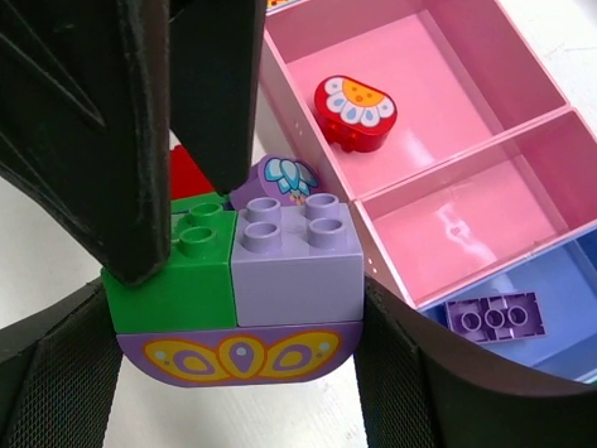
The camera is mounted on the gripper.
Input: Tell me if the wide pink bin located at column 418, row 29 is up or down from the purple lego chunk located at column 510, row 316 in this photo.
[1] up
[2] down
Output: 1
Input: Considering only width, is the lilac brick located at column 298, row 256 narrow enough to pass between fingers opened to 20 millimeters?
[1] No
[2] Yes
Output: 1
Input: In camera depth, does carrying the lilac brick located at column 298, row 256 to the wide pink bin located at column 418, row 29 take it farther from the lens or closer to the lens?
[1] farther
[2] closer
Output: 1
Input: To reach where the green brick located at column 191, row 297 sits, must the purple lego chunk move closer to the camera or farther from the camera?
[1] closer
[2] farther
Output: 1
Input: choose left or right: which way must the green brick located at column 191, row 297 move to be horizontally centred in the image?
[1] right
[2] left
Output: 1
